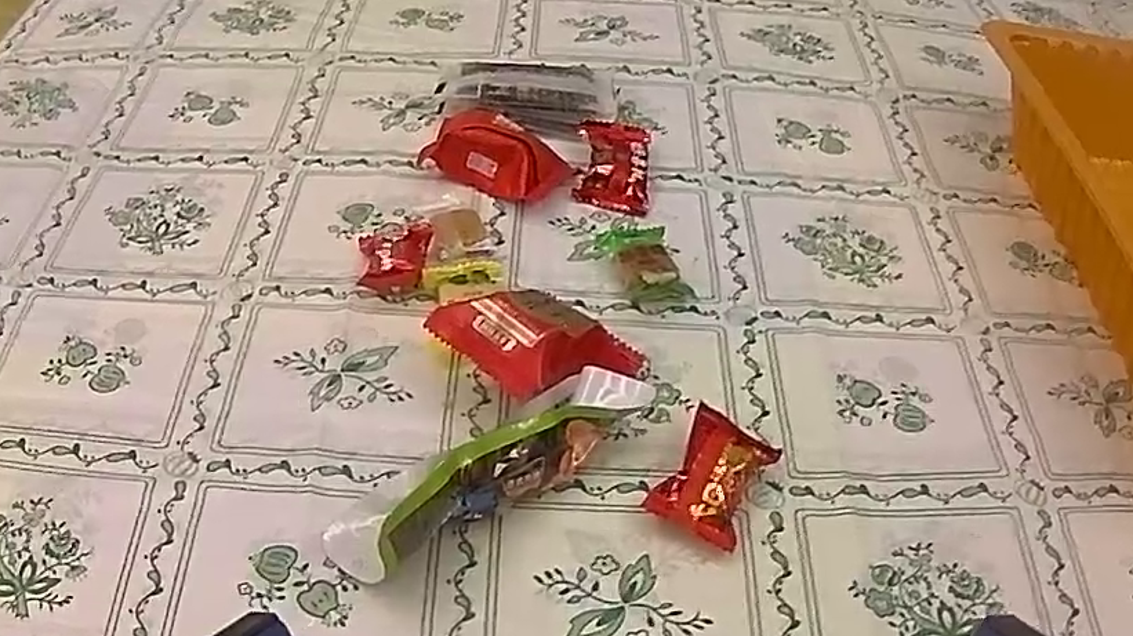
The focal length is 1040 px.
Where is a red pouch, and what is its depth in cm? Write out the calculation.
Pixel: (490, 153)
Opposite edges: (437, 129), (554, 188)
Size in the image = √((554 − 437)² + (188 − 129)²) = 131 px
Physical size ≈ 5.7 cm
Depth = focal length × physical size ÷ size in the image = 1040 × 5.7 ÷ 131 = 45.3 cm
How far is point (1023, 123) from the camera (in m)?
0.474
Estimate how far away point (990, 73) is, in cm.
56.6
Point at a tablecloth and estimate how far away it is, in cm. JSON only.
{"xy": [111, 385], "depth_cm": 35.1}
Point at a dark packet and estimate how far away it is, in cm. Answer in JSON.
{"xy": [520, 91], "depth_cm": 46.9}
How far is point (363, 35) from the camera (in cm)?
52.3
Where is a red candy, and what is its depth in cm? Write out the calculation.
Pixel: (711, 478)
Opposite edges: (683, 533), (742, 429)
Size in the image = √((742 − 683)² + (533 − 429)²) = 120 px
Physical size ≈ 4.1 cm
Depth = focal length × physical size ÷ size in the image = 1040 × 4.1 ÷ 120 = 35.5 cm
